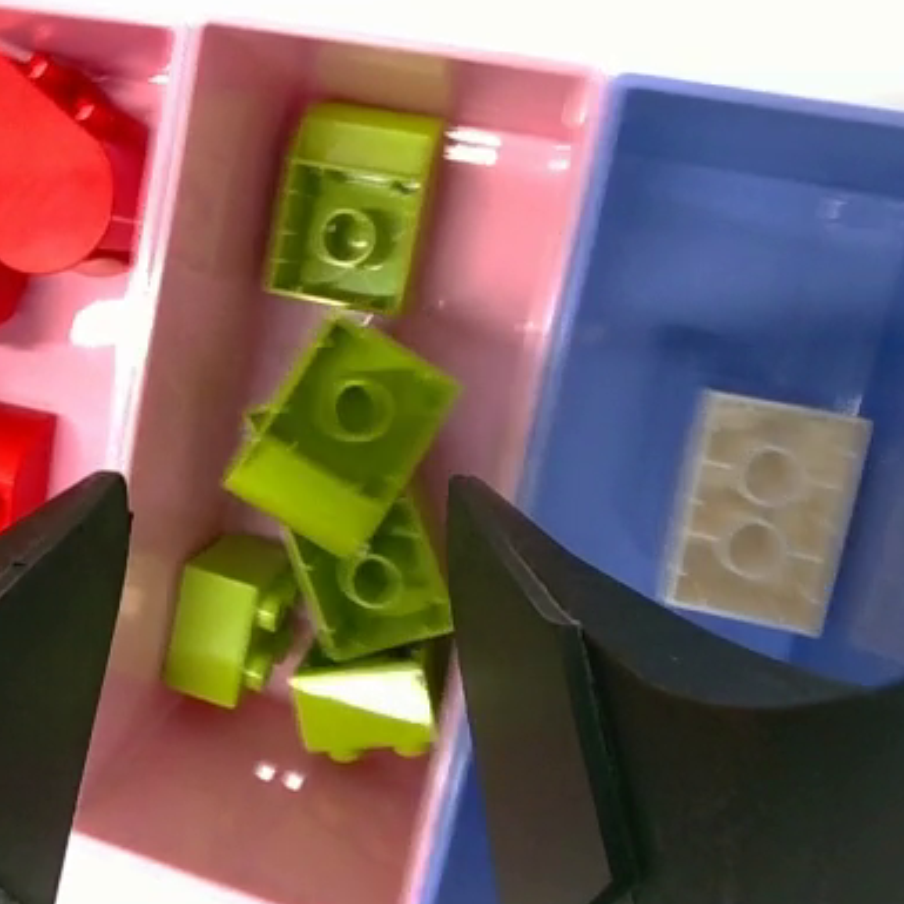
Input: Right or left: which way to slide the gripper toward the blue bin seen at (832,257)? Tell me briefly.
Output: Right!
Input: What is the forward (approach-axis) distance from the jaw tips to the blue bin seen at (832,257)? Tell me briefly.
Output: Roughly 2.9 in.
